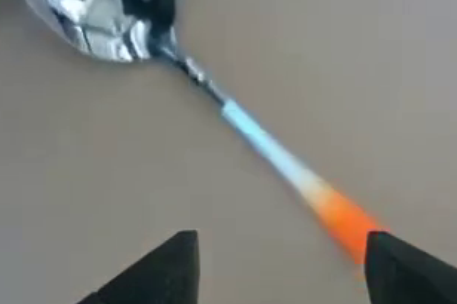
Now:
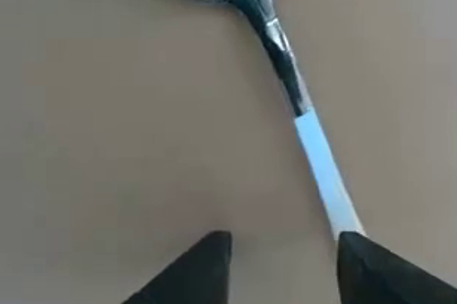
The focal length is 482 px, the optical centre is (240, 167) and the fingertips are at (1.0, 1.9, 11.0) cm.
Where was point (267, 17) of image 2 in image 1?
[184, 58]
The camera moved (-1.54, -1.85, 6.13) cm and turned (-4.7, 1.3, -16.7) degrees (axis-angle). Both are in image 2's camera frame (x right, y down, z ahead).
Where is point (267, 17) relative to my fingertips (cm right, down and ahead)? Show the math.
Match in image 1: (184, 58)
Lens distortion: small
Corrected for the turn = (184, 58) rotated by (4.7, -1.3, 16.7) degrees = (212, 2)
Disparity in x = 212 − 267 = -55 px
Pixels from centre = 212 − 240 = -28 px
Depth = (focal length × move right − pixels from centre × move ahead) / disparity = (482 × (-1.54) − (-28) × 6.13) / (-55) = (-742.28 − (-171.64)) / (-55) = -570.64 / (-55) = 10.4 cm
Right of the camera = (x − centre x) × depth / focal length = (267 − 240) × 10.4 / 482 = 0.6 cm
Down from the camera = (y − centre y) × depth / focal length = (17 − 167) × 10.4 / 482 = -3.2 cm
Offset = (right, down, depth) − fingertips = (0.6, -3.2, 10.4) − (1.0, 1.9, 11.0) = (-0.4, -5.1, -0.6) cm
Is that point where the fingertips would close? no
